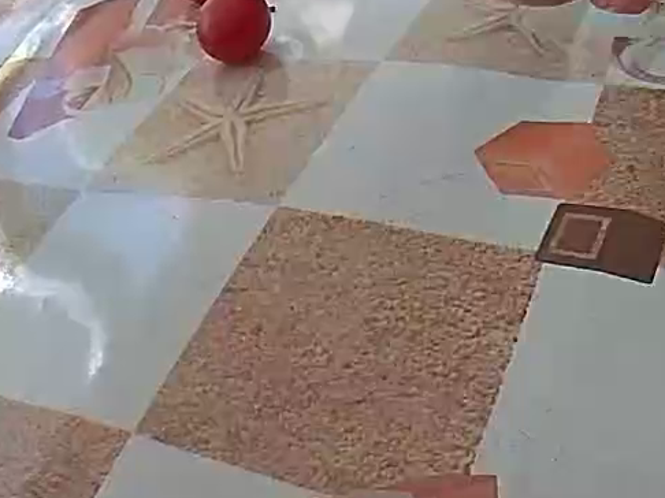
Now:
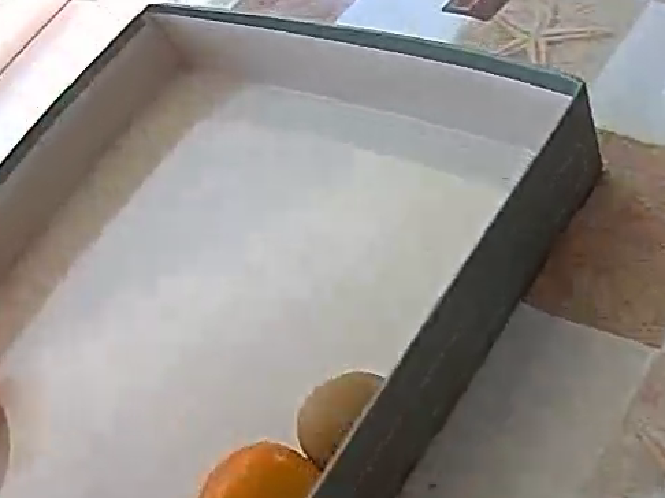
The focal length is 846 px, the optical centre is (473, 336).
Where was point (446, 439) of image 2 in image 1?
out of view
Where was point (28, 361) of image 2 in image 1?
out of view
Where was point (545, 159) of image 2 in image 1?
out of view
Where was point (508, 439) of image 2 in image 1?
out of view
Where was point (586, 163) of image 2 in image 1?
out of view
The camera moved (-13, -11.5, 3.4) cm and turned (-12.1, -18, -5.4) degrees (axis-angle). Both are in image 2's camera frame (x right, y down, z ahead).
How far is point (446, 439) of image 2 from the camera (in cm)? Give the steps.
Same point in image 1: out of view, so can't triangulate
Depth by eye ≈ 21.5 cm
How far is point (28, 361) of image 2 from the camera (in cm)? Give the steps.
Same point in image 1: out of view, so can't triangulate
Depth by eye ≈ 27.0 cm
